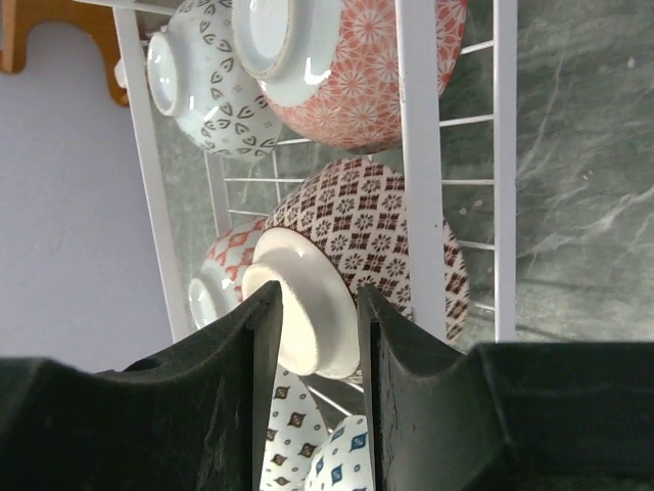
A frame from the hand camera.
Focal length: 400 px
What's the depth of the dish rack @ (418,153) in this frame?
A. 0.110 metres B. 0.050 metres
A
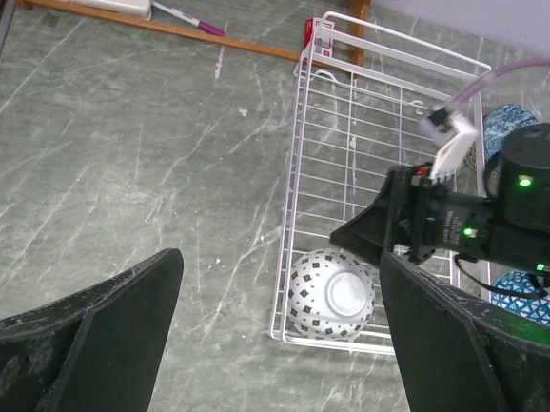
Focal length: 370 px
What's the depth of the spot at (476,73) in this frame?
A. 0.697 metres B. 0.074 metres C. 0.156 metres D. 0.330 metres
A
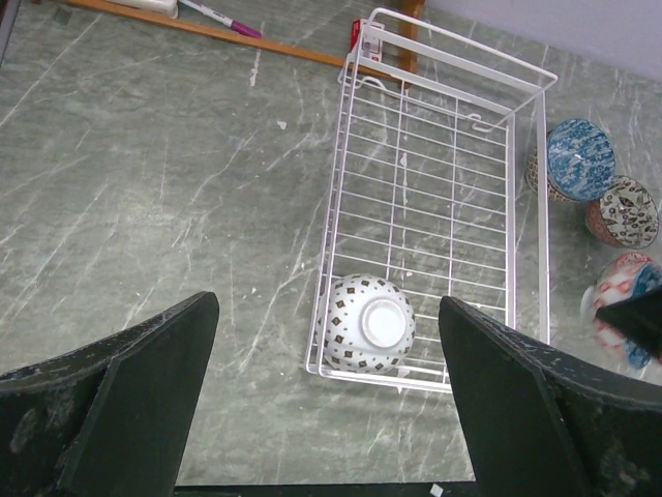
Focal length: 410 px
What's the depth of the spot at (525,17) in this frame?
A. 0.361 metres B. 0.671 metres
B
